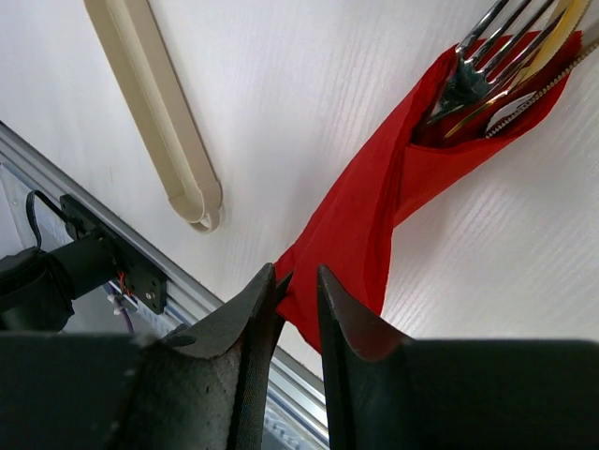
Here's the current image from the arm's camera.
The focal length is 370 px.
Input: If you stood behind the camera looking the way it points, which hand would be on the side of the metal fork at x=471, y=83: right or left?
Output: right
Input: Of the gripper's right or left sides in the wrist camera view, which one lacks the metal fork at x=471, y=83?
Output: left
